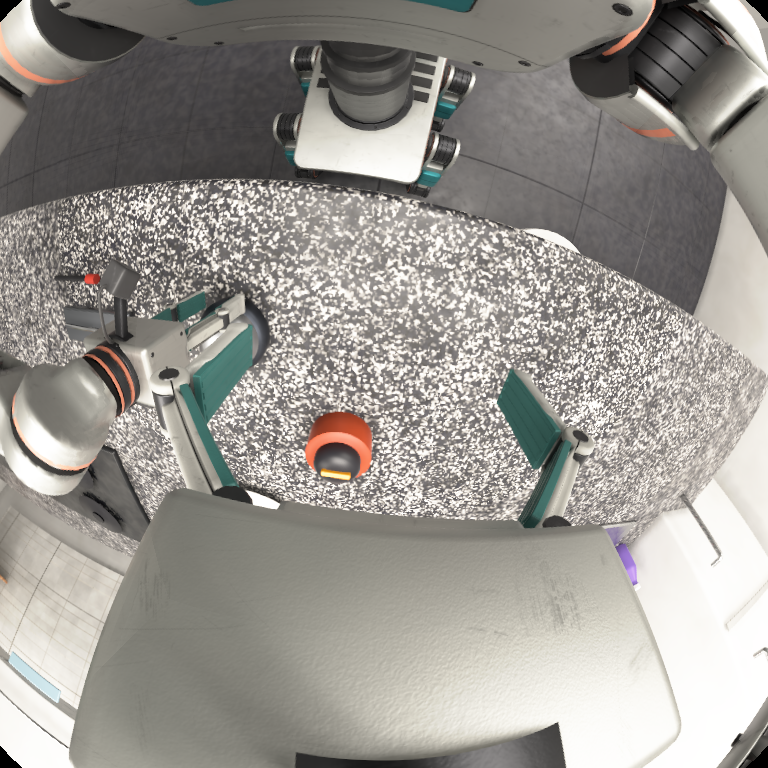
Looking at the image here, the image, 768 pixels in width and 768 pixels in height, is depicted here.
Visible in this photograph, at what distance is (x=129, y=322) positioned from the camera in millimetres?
236

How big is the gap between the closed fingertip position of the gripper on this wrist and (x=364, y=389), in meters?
0.311

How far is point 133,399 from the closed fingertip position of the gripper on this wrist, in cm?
22.2

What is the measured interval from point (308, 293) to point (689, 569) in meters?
1.308

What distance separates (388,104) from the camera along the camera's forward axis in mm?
450

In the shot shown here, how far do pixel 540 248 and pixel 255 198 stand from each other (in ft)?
1.254

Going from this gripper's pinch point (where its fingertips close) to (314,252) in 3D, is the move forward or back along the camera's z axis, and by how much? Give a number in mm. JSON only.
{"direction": "forward", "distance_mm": 204}

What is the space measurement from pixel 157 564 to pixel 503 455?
1.949ft

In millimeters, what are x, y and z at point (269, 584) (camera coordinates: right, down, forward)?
(-17, 29, 38)

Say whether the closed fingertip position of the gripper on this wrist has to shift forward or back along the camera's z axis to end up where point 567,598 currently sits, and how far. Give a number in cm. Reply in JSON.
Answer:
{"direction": "back", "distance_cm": 13.1}

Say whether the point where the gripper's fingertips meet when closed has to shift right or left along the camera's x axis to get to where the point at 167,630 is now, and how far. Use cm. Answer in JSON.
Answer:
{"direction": "left", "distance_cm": 2.8}

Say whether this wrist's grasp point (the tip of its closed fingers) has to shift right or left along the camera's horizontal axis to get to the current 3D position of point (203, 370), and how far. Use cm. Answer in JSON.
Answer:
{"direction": "left", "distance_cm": 7.0}

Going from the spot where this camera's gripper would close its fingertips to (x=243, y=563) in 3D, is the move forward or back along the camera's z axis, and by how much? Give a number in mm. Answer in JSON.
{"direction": "back", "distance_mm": 133}

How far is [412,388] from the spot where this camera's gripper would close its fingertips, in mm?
313

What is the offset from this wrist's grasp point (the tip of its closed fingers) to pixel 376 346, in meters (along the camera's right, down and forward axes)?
(-0.010, -0.042, 0.273)

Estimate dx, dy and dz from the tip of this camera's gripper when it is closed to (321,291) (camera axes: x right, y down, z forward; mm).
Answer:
(-82, -112, 231)

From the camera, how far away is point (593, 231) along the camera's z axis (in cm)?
114.6

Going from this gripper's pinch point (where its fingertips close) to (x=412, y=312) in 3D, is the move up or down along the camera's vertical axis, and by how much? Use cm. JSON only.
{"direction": "up", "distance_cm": 8.6}

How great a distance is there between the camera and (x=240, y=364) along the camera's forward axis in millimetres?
149

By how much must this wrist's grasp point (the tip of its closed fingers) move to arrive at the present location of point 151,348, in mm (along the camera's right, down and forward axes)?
(-187, -18, 36)
